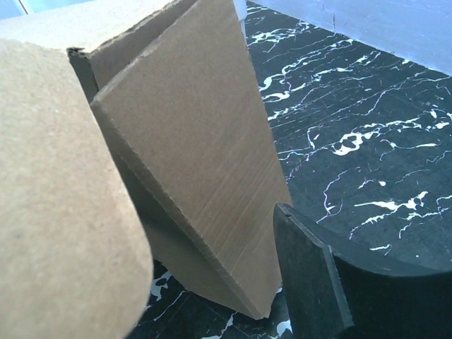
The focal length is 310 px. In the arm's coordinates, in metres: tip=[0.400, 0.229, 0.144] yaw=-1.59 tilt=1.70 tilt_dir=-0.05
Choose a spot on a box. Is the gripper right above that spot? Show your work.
Box: at (176, 105)
Going straight down, the gripper lands at: (195, 208)
Offset right in the picture ≈ 0.005 m, ignoring height (the point only appears left of the landing spot because of the viewpoint)
Offset up in the picture ≈ 0.001 m
Picture right, in the arm's axes = (cos(yaw), sin(yaw)) = (cos(-1.59), sin(-1.59)) = (-0.019, -1.000)
Picture up, in the arm's axes = (-sin(yaw), cos(yaw)) = (1.000, -0.019)
Move = offset right × picture right + offset up × picture up = 0.005 × (-0.019, -1.000) + 0.001 × (1.000, -0.019) = (0.001, -0.005) m
Goal = tip + move = (0.400, 0.229) + (0.001, -0.005) = (0.401, 0.224) m
Length of the move = √(0.001² + (-0.005)²) = 0.005 m
Lined up (within 0.02 m)? 0.005 < 0.02, so yes
